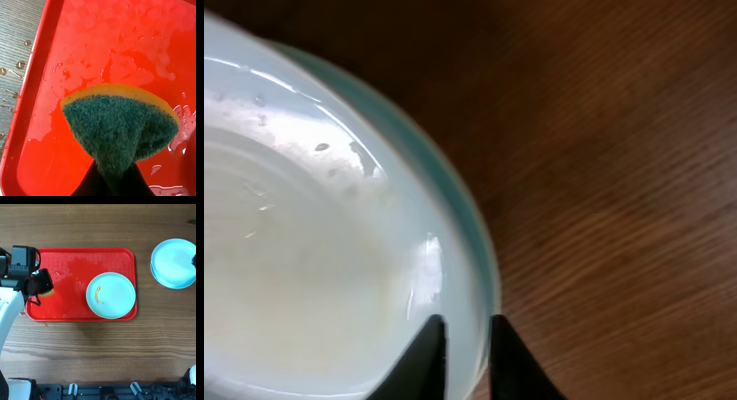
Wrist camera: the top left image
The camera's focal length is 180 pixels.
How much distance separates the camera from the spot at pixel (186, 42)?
Roughly 21.1 centimeters.
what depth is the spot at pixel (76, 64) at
Roughly 19.8 centimeters.
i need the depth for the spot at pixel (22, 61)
Roughly 19.5 centimeters.
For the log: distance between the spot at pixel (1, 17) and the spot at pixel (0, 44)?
Roughly 2.8 centimeters.
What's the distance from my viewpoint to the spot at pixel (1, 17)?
Roughly 19.1 centimeters.
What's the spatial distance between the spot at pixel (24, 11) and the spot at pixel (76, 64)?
Roughly 7.7 centimeters.
